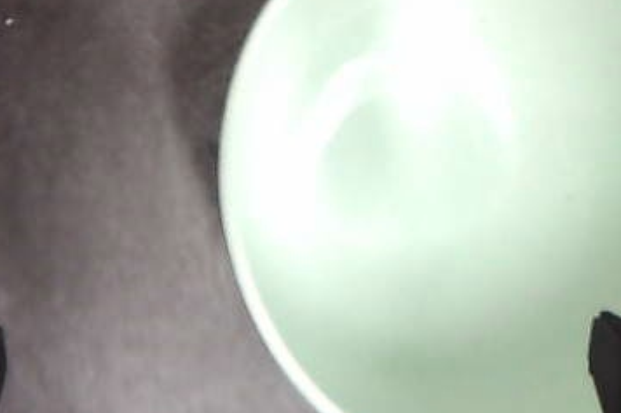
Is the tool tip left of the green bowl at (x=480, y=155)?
yes
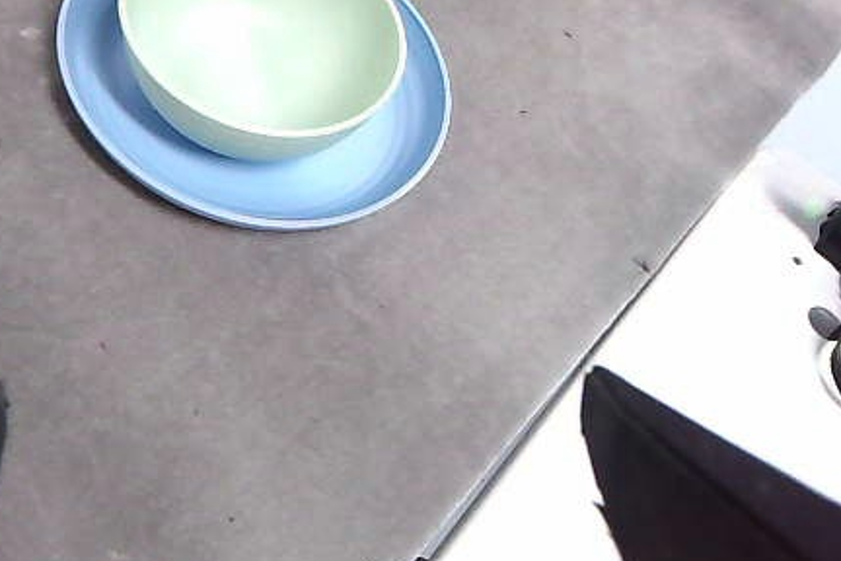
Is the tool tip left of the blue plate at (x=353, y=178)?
yes
